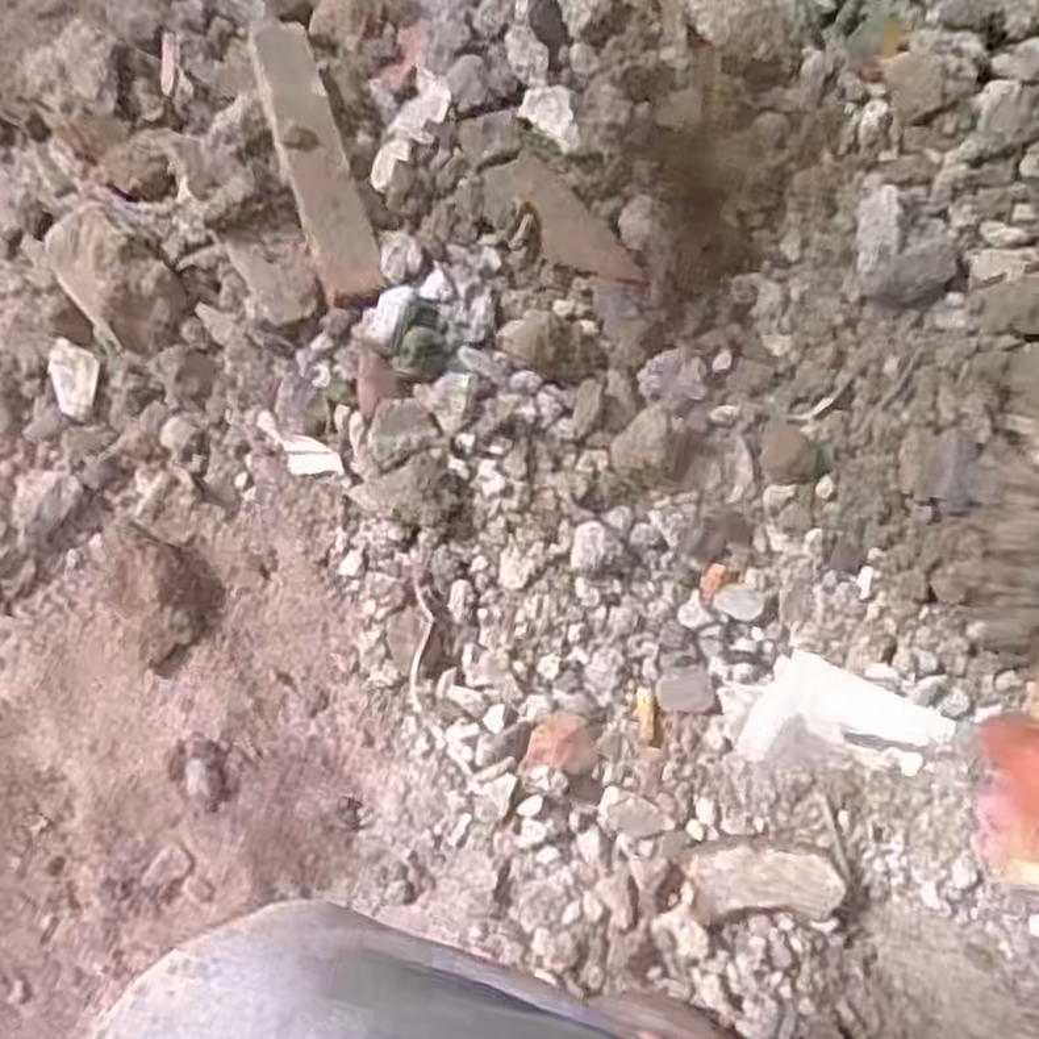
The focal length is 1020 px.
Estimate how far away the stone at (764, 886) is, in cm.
52.0
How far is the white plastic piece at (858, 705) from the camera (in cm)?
53.9
